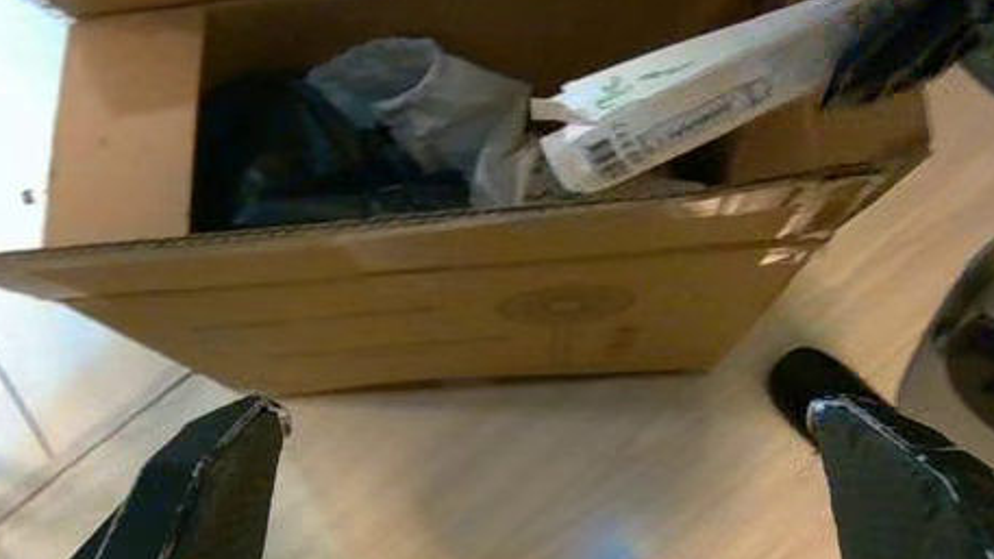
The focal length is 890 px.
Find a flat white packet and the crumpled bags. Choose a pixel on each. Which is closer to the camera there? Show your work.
Flat white packet: pixel (703, 103), depth ~ 28.7 cm
Crumpled bags: pixel (409, 112), depth ~ 56.7 cm
Depths: 28.7 < 56.7
Answer: flat white packet
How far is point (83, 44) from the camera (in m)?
0.52
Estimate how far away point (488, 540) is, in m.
0.73
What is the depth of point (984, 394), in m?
0.38
